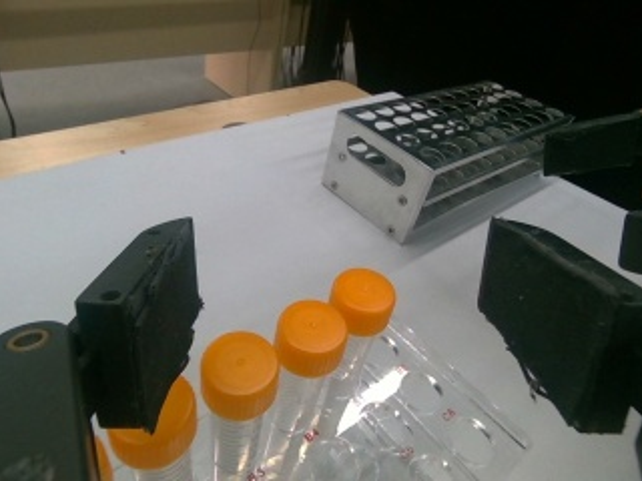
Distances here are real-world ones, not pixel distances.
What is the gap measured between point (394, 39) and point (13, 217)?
4.319ft

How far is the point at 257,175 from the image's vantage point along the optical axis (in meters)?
0.404

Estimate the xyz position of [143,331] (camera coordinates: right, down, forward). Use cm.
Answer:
(-2.8, 1.4, 6.7)

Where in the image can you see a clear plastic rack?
(432,421)

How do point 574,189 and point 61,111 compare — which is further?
point 61,111

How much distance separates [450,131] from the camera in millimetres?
373

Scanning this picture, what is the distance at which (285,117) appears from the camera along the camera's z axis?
20.11 inches

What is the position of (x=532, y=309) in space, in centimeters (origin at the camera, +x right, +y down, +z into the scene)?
(4.1, 1.4, 8.7)

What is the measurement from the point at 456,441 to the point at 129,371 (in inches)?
5.37

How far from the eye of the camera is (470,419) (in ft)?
0.557

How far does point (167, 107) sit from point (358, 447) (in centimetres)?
207.7

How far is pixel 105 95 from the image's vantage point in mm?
1969

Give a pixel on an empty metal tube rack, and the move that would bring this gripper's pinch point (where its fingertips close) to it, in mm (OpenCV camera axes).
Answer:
[440,151], offset (88, -71, 229)

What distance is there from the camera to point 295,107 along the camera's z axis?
1.916 feet

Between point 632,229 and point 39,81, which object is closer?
point 632,229

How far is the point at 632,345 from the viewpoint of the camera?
0.070m

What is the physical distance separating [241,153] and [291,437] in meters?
0.327

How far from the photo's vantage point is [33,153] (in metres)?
0.401
